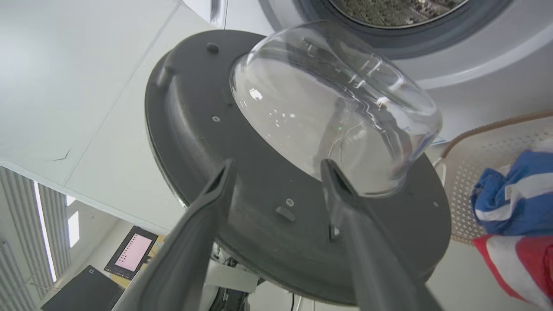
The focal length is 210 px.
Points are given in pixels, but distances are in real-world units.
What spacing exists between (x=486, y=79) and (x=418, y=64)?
12.5cm

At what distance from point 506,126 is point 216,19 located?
0.668 m

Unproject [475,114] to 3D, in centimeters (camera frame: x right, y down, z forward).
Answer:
(47.6, -9.1, 48.7)

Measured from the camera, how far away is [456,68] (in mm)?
404

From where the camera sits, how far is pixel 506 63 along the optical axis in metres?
0.347

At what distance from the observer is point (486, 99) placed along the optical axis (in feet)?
1.425

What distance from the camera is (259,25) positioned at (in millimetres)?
482

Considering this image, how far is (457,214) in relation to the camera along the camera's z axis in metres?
0.477

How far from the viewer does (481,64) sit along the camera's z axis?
37.3 cm

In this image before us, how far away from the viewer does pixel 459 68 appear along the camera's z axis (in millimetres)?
403

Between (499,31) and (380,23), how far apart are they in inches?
9.16

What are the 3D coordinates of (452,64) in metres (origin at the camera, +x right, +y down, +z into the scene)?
(0.348, -0.174, 0.404)

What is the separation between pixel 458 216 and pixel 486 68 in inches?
12.60

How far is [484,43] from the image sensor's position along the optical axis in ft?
1.133

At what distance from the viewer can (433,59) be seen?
41.7 centimetres

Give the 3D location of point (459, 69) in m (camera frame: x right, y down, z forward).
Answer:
(0.363, -0.165, 0.403)
